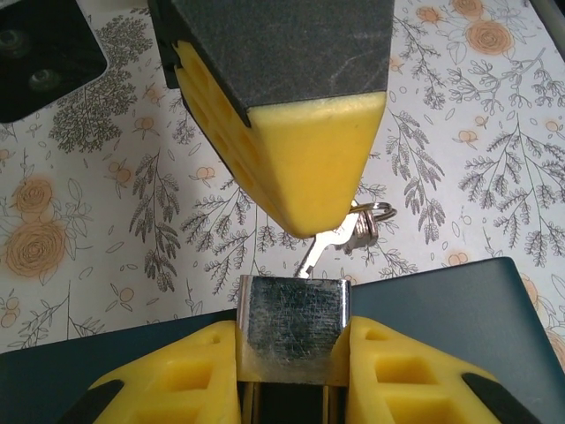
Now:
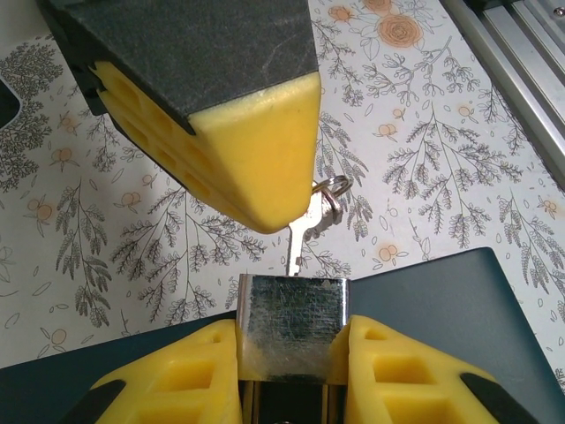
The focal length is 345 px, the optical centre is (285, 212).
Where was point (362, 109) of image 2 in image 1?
[443, 112]
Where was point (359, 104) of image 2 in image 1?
[440, 107]
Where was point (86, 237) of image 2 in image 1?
[160, 204]
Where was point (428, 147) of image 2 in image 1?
[509, 158]
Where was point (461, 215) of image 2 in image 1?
[539, 232]
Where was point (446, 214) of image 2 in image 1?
[523, 229]
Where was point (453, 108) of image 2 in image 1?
[540, 121]
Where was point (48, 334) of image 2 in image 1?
[116, 290]
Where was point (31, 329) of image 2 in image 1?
[102, 284]
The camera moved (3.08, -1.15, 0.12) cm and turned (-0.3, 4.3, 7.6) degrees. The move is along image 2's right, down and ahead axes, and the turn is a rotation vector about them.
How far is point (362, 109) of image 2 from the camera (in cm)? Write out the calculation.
Same point in image 1: (443, 112)
Lens distortion: small
With the camera's turn undone = (443, 112) rotated by (0.3, -4.3, -7.6) degrees = (399, 95)
Shift in x = 399 - 362 = 37 px
Pixels from centre = 399 - 285 = 114 px
Depth = (focal length × move right - pixels from centre × move ahead) / shift = (345 × 3.08 - 114 × 0.12) / 37 = (1062.6 - 13.68) / 37 = 1048.92 / 37 = 28.3 cm
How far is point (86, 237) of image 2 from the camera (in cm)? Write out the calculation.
Same point in image 1: (160, 204)
Lens distortion: small
With the camera's turn undone = (160, 204) rotated by (0.3, -4.3, -7.6) degrees = (130, 221)
Shift in x = 130 - 86 = 44 px
Pixels from centre = 130 - 285 = -155 px
Depth = (focal length × move right - pixels from centre × move ahead) / shift = (345 × 3.08 - (-155) × 0.12) / 44 = (1062.6 - (-18.6)) / 44 = 1081.2 / 44 = 24.6 cm
